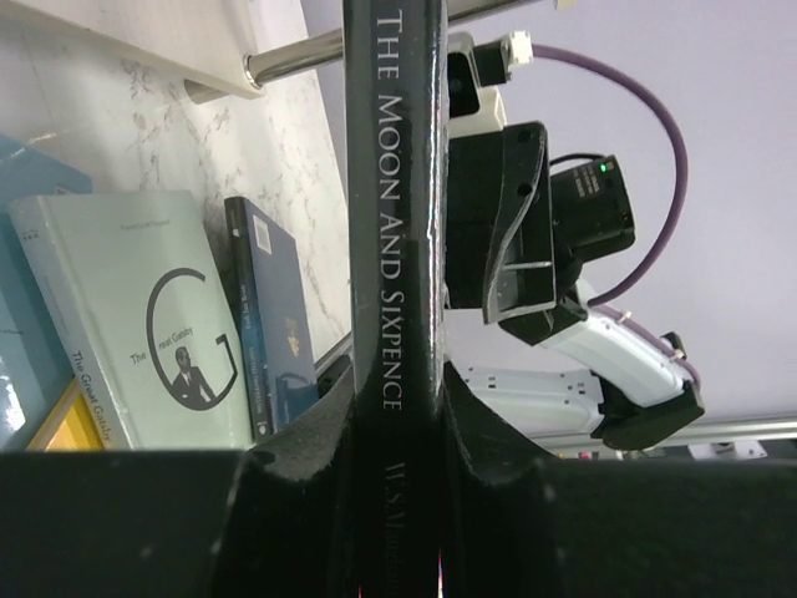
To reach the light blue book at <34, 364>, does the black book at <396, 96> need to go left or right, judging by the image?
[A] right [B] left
B
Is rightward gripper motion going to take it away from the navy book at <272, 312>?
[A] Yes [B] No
A
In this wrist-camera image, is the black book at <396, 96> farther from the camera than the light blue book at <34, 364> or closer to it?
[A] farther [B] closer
B
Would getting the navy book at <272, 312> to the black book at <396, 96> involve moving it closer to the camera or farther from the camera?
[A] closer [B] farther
A
